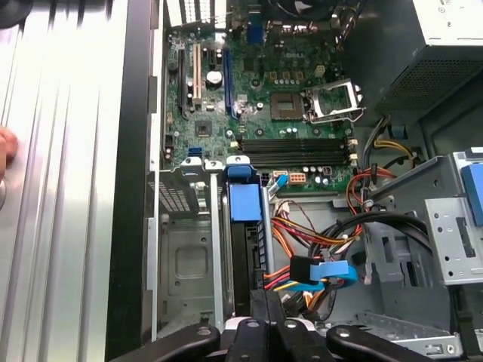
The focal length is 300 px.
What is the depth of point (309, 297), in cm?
25.1
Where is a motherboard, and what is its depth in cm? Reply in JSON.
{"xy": [240, 97], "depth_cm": 40.0}
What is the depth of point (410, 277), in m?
0.35
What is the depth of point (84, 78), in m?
0.41
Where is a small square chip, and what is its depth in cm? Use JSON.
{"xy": [204, 128], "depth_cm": 38.1}
